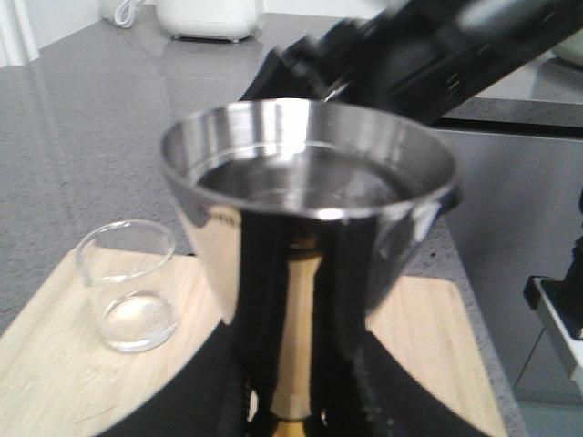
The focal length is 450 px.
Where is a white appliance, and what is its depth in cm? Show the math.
Position in the image: (231, 20)
Edge pixels: (158, 20), (260, 20)
Size in pixels = 260 − 158 = 102 px
Real size ≈ 20.4 cm
Distance = focal length × real size / size in pixels = 450 × 20.4 / 102 = 90.0 cm
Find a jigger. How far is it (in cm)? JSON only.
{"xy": [308, 199], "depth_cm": 10.2}
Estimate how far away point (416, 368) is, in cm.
25.8
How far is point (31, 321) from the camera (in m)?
0.273
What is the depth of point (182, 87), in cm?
69.2
